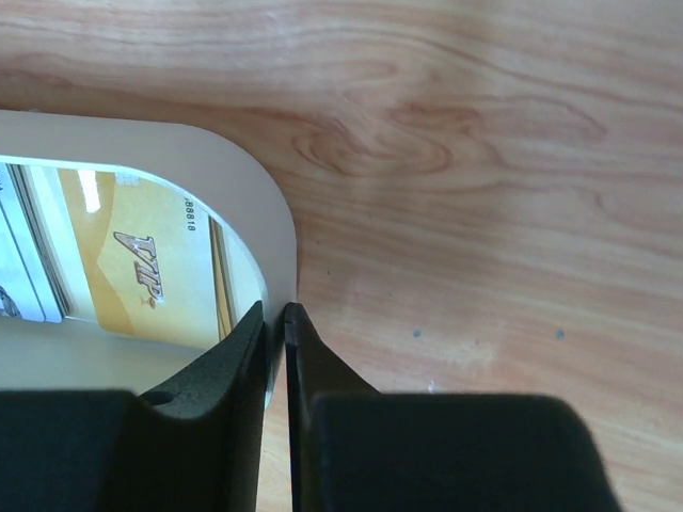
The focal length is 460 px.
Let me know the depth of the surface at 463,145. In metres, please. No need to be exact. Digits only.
0.13

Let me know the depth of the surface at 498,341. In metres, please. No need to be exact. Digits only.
0.16

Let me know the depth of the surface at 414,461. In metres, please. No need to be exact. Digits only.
0.03

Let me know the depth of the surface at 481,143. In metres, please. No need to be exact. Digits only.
0.13

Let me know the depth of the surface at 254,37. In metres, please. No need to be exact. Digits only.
0.13

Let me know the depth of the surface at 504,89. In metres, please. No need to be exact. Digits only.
0.12

